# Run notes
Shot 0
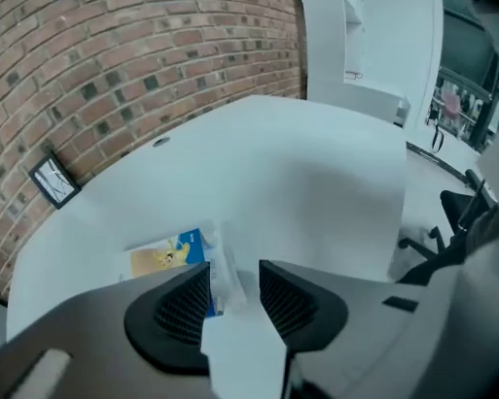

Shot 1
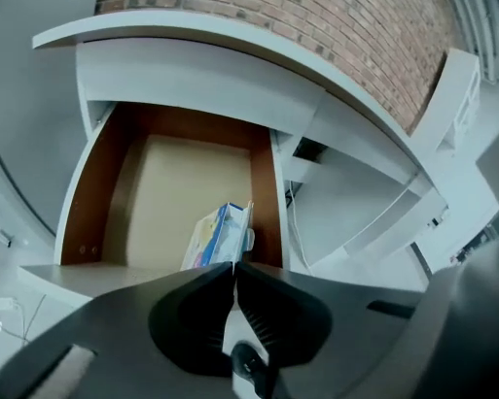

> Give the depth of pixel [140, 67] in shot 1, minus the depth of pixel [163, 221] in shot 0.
-3.5 inches
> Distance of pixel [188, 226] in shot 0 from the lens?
7.1 inches
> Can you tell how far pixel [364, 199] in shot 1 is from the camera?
21.6 inches
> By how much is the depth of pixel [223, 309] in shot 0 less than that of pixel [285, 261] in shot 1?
3.2 inches
